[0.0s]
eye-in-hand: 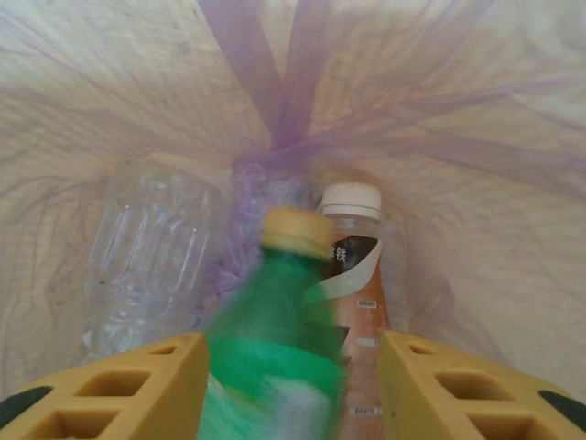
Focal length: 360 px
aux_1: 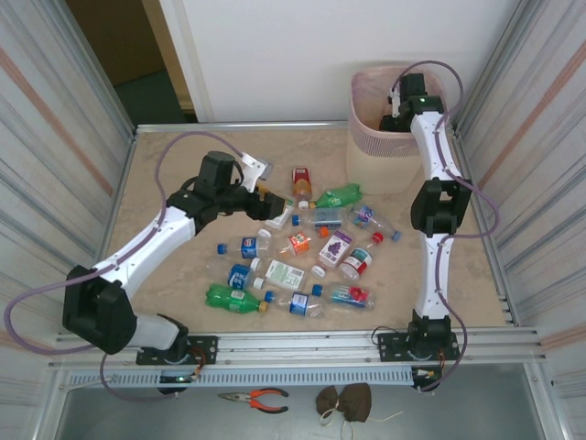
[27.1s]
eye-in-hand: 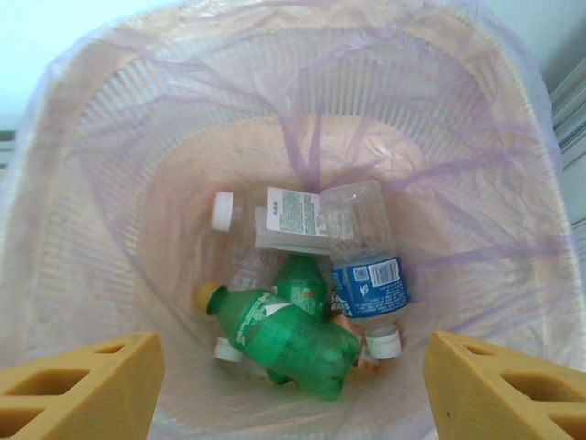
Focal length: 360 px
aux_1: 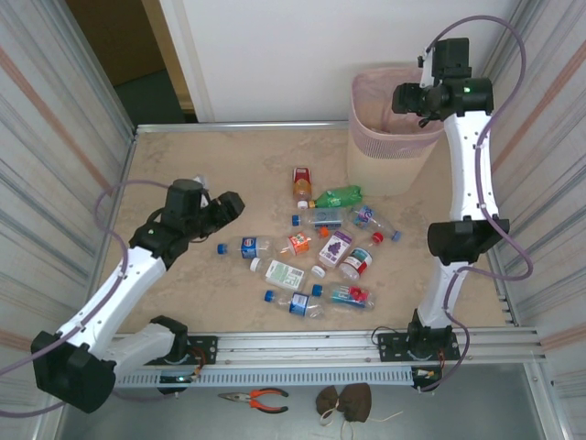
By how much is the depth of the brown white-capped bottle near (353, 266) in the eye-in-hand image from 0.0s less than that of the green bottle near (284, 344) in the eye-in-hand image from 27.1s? 5 in
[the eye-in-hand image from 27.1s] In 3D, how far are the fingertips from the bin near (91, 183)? approximately 7 in
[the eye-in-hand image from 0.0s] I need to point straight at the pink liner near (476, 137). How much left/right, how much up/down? right 2 in and up 2 in
